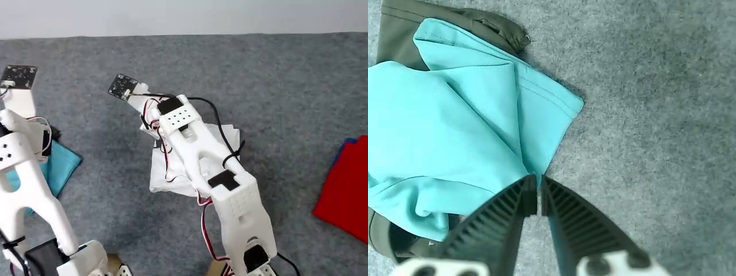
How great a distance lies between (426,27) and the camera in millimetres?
199

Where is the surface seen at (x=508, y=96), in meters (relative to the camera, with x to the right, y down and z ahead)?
(-0.030, -0.030, 0.199)

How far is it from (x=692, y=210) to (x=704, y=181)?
0.030 meters

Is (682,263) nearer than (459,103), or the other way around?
(459,103)

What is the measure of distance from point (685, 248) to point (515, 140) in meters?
0.198

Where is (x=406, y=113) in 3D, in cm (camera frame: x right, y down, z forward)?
(-9.7, -1.6, 18.2)

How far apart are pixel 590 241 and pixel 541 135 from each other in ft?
0.448

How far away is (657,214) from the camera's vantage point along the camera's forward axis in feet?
0.810

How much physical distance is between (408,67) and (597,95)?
15.4 cm

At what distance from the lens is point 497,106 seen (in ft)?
0.646

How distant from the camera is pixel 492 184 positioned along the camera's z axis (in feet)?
0.641

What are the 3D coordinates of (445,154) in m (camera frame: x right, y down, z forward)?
(-0.073, 0.013, 0.186)

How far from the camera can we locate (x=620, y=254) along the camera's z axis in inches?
3.12

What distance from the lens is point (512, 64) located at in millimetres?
198

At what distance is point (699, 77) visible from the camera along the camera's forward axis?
0.214 meters

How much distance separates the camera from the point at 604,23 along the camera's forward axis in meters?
0.207

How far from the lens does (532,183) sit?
0.421 feet

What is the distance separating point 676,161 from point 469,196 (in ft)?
0.590

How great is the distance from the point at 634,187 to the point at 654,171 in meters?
0.023
